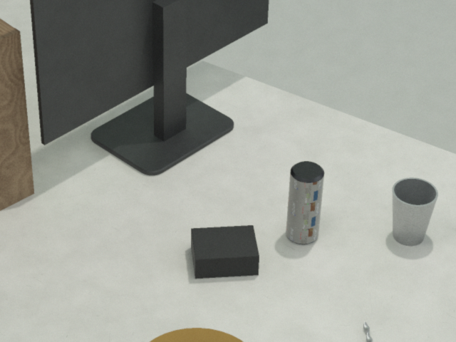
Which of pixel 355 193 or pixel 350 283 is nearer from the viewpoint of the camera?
pixel 350 283

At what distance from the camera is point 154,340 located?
1.793 meters

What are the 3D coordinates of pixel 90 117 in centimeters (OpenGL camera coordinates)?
(-22.7, 8.7, -204.8)

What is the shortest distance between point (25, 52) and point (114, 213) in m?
0.524

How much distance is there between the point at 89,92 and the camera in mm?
2019

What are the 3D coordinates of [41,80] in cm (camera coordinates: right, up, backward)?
(-28.7, 13.9, -192.2)

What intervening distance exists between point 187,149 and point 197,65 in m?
0.282

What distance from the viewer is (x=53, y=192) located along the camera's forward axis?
208.3 cm

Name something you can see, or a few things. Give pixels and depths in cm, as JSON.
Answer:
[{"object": "monitor", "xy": [130, 60], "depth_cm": 206.1}, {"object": "cup", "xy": [412, 209], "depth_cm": 194.0}]

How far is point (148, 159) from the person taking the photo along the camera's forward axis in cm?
214.4

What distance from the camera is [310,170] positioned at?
1928 mm

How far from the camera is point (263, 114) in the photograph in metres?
2.277

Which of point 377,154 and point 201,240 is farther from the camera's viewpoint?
point 377,154

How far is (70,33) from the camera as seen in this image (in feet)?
6.306

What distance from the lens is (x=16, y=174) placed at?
79.77 inches

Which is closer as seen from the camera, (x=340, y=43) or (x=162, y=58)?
(x=162, y=58)

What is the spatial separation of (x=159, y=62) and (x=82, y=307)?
1.507 feet

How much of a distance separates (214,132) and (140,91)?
0.563 ft
